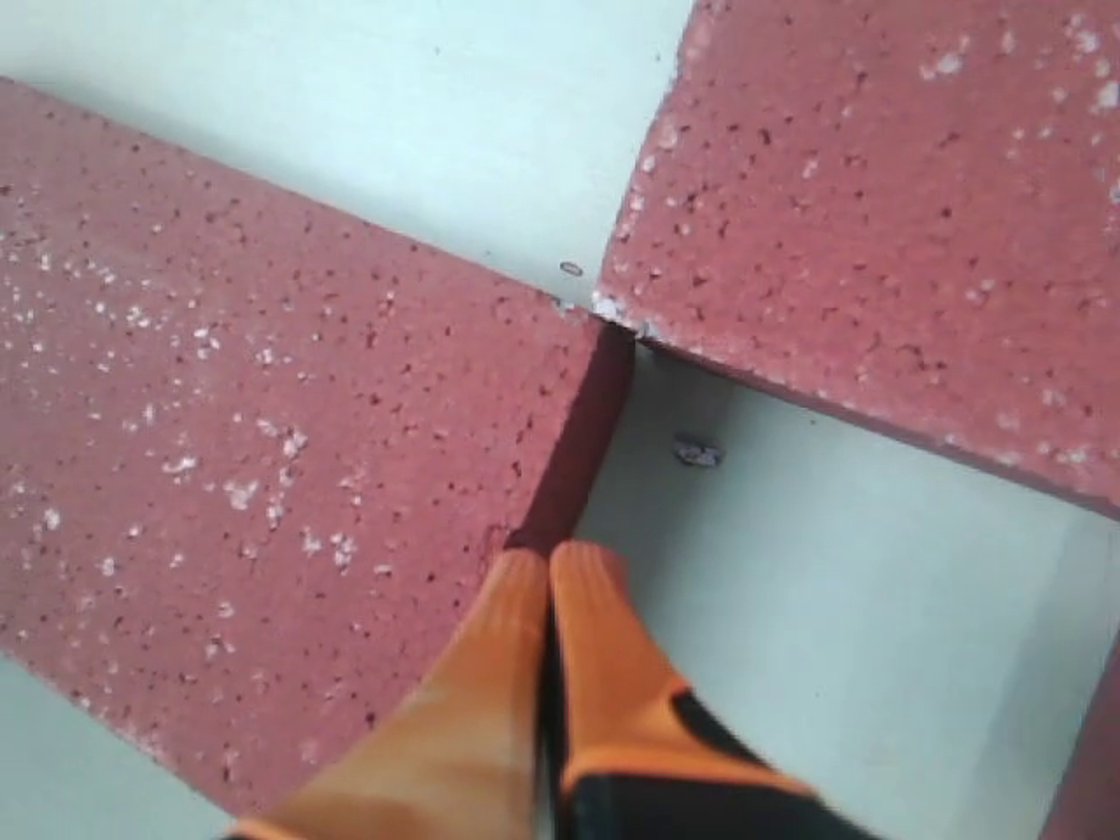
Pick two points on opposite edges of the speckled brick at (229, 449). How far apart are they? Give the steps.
Real size ≈ 11.1 cm
Edge pixels: (119, 730), (325, 209)
Size in the image = √((325 − 119)² + (730 − 209)²) = 560 px
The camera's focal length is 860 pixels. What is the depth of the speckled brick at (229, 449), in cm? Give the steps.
Depth = focal length × real size ÷ size in the image = 860 × 11.1 ÷ 560 = 17.0 cm
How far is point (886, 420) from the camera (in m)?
0.141
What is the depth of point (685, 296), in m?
0.153
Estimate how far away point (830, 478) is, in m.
0.189
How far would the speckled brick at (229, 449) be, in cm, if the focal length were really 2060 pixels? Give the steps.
Depth = focal length × real size ÷ size in the image = 2060 × 11.1 ÷ 560 = 40.8 cm
